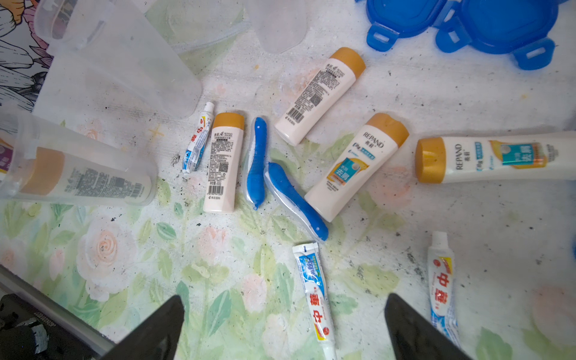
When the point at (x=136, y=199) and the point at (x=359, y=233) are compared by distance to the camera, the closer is the point at (x=359, y=233).
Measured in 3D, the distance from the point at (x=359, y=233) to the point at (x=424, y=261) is 65 mm.
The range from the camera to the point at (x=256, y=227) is 247 mm.
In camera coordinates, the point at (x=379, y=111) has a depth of 233 mm.
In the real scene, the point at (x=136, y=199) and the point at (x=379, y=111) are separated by 321 mm, point to point.
